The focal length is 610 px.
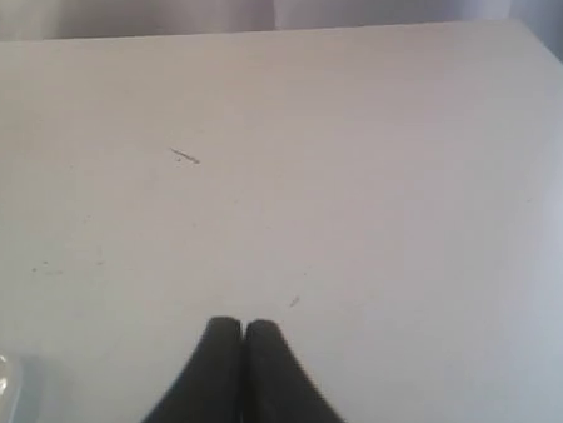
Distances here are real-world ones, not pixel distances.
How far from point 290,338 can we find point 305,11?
50.4 centimetres

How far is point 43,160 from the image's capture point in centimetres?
50.9

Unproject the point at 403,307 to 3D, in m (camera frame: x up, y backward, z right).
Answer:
(-0.054, -0.359, 0.069)

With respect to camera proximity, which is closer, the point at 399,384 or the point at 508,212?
the point at 399,384

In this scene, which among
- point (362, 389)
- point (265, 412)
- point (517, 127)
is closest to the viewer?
point (265, 412)

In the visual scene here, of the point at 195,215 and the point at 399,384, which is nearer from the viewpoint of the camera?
the point at 399,384

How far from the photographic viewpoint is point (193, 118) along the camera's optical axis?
0.558 meters

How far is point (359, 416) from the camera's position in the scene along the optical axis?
303 millimetres

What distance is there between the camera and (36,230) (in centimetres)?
43.2

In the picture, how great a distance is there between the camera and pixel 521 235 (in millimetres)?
404

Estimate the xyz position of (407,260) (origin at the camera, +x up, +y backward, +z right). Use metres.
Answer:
(-0.030, -0.390, 0.078)

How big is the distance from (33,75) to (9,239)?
11.69 inches

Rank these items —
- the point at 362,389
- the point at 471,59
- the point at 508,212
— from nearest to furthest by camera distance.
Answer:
the point at 362,389 < the point at 508,212 < the point at 471,59

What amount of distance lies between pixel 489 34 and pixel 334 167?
0.305 m

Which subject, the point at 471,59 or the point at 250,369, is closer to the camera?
the point at 250,369

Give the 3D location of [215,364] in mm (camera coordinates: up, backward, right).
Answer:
(-23, -94, -10)

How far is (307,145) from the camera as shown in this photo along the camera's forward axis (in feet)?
1.667

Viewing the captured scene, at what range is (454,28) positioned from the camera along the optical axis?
2.279 feet

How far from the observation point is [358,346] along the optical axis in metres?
0.337

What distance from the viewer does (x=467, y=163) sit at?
474 millimetres

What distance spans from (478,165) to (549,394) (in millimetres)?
202

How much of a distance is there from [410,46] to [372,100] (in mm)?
132

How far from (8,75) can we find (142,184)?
0.294 metres
